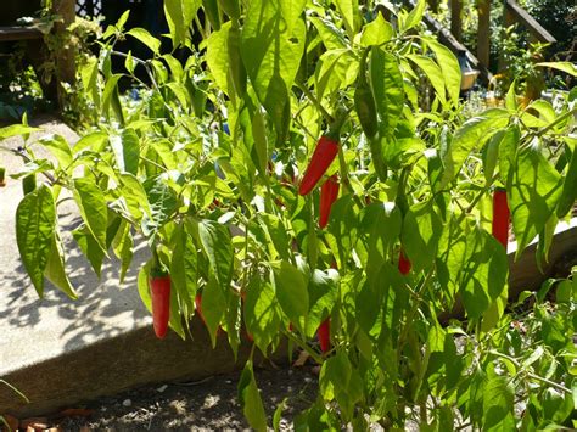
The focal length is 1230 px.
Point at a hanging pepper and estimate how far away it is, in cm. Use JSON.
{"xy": [323, 155], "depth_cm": 121.3}
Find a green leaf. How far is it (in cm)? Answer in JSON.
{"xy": [35, 233], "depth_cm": 113.8}
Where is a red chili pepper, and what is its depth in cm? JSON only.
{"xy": [161, 304], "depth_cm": 131.5}
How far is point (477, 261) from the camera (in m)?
1.22
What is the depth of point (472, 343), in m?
1.59
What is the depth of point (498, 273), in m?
1.21
